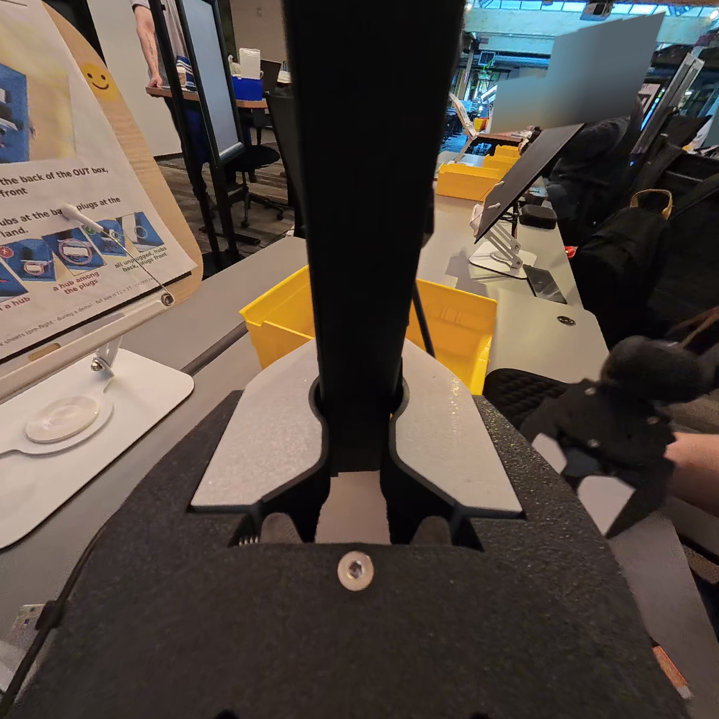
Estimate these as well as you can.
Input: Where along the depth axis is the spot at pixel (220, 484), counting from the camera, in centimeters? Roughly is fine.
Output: Somewhere near 7 cm.
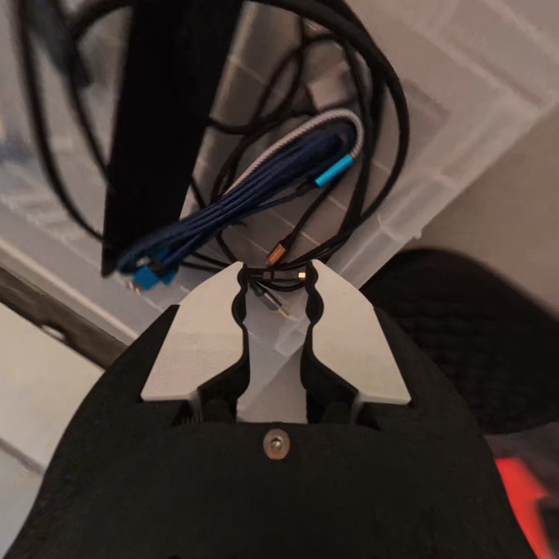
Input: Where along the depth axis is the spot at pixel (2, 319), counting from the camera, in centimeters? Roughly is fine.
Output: Somewhere near 217 cm.
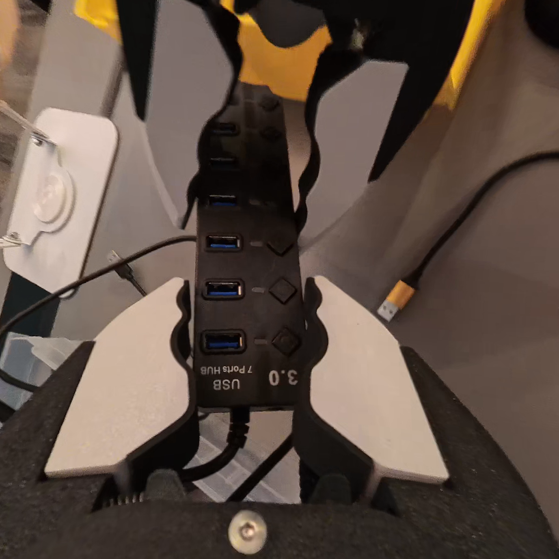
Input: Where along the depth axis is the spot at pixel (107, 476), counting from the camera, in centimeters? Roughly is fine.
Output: Somewhere near 6 cm.
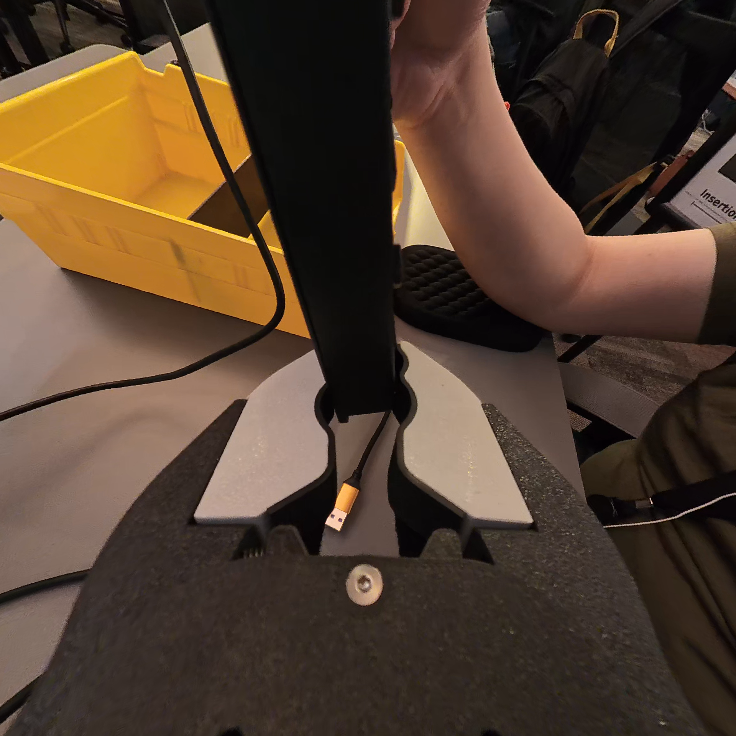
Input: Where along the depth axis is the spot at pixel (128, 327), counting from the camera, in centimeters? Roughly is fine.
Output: Somewhere near 26 cm.
